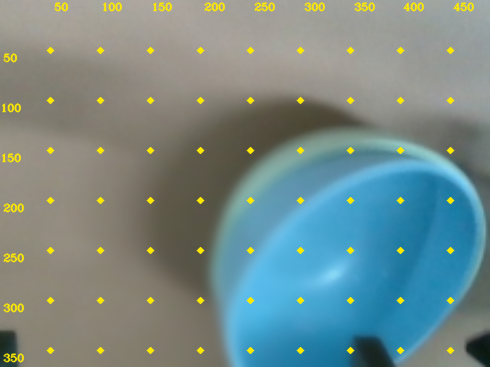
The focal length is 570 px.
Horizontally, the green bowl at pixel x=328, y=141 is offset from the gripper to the right.
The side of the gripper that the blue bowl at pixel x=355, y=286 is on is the right.
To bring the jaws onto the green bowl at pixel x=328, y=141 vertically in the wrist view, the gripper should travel 6 centimeters up.
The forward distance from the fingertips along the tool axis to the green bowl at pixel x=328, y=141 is 10 centimeters.
